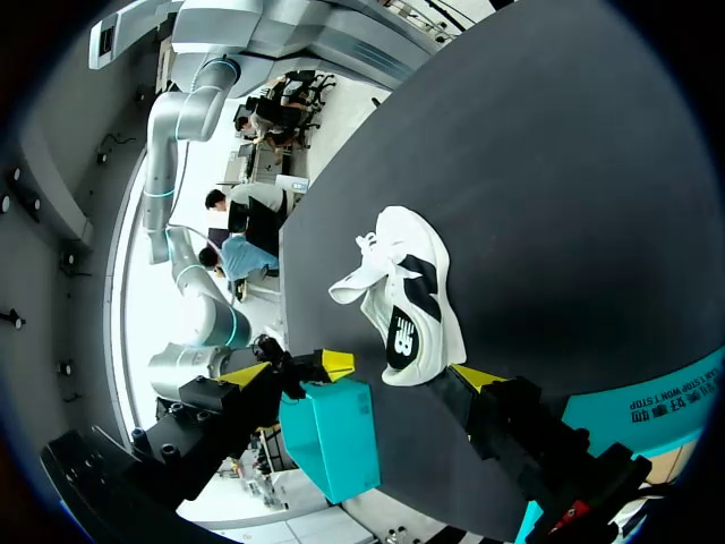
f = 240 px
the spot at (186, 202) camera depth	268 centimetres
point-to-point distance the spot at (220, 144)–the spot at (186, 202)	123 centimetres
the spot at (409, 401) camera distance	40 centimetres
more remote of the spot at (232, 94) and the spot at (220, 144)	the spot at (220, 144)
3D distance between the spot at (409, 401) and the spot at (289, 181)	310 centimetres
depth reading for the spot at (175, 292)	240 centimetres
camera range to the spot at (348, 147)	62 centimetres
